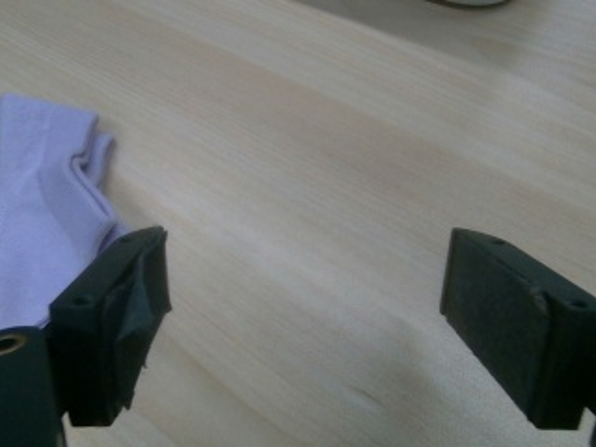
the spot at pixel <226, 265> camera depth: 14.3 cm
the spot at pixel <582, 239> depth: 14.7 cm
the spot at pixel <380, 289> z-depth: 13.9 cm
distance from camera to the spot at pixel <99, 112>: 17.9 cm
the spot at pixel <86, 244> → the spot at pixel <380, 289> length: 10.9 cm
